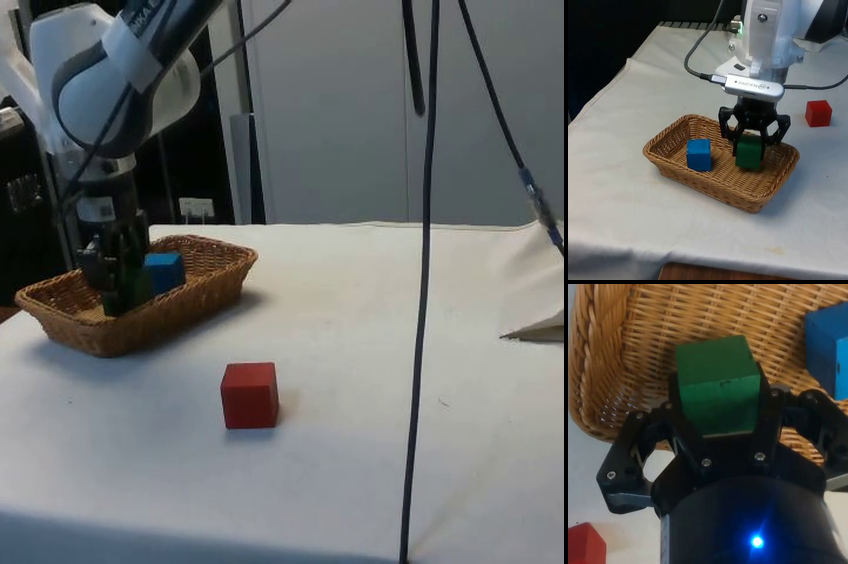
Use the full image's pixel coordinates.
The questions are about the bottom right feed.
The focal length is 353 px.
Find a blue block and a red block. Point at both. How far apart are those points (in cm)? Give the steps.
Blue block: pixel (832, 342), depth ≈ 23.6 cm
Red block: pixel (577, 546), depth ≈ 39.4 cm
Offset across the image ≈ 27.9 cm
Depth offset = 39.4 - 23.6 = 15.8 cm
Total distance = √(offset across the image² + depth offset²) = √(27.9² + 15.8²) = 32.1 cm
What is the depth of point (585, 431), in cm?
26.2
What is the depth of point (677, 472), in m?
0.144
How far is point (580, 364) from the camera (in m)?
0.224
